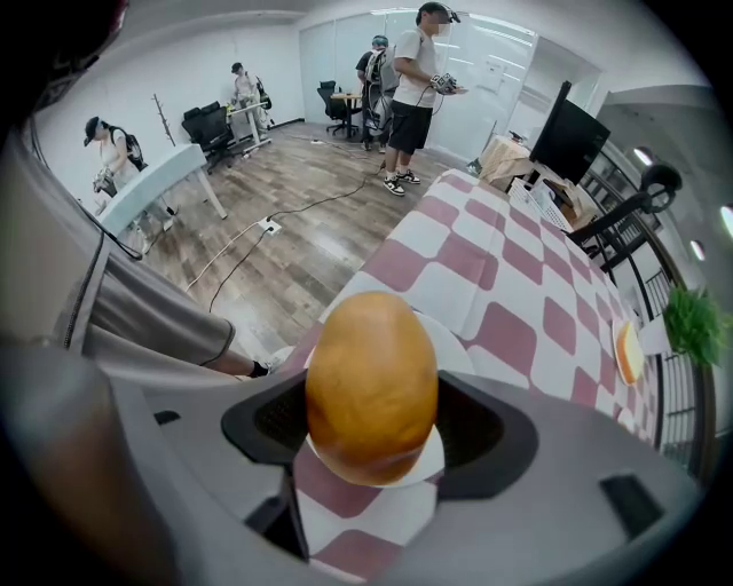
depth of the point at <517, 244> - 9.6 inches
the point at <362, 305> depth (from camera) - 3.1 inches
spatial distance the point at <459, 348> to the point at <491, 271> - 5.1 inches
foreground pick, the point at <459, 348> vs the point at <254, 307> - the point at <459, 348>
